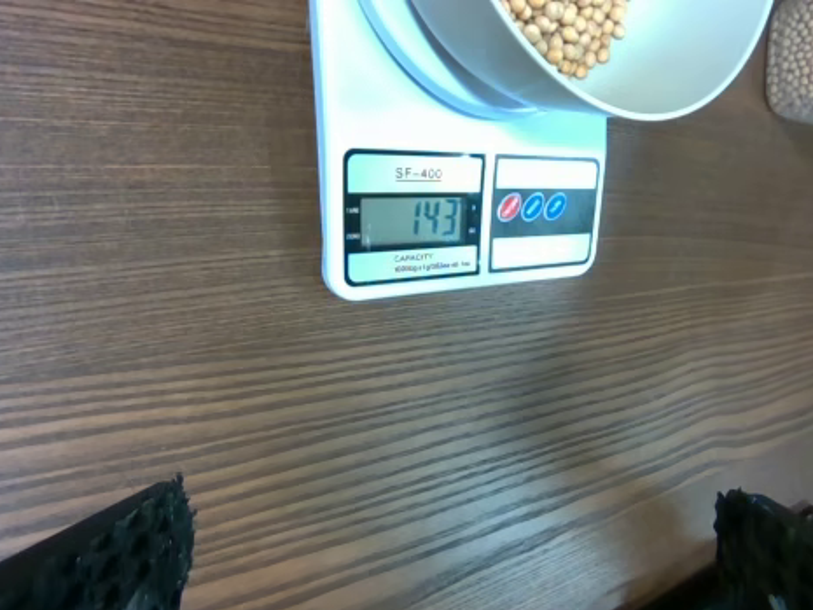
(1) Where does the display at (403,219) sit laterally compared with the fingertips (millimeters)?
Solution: left by 27 millimeters
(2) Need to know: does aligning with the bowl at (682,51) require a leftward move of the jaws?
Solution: no
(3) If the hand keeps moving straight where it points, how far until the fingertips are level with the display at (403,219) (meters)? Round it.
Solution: 0.16 meters
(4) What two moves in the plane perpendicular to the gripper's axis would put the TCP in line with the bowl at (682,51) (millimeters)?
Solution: right by 90 millimeters, then up by 68 millimeters
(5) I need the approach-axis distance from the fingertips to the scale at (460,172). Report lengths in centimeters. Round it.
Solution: 18 centimeters
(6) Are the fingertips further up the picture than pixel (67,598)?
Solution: yes
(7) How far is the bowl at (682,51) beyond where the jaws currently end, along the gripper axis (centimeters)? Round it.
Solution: 19 centimeters
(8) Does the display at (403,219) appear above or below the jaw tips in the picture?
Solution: above
